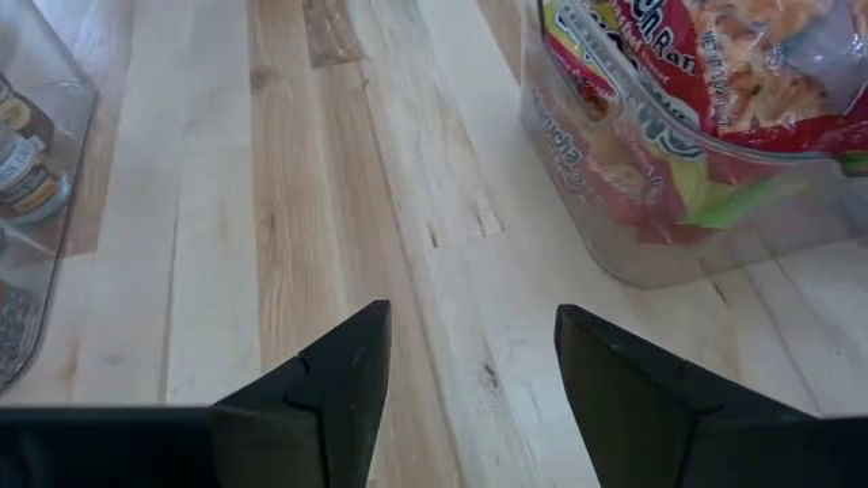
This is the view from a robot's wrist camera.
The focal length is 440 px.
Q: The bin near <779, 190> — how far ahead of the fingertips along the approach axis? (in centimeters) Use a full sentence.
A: The axial distance from the jaws to the bin near <779, 190> is 6.0 cm.
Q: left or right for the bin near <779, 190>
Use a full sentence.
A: In this image, the bin near <779, 190> sits on the gripper's right.
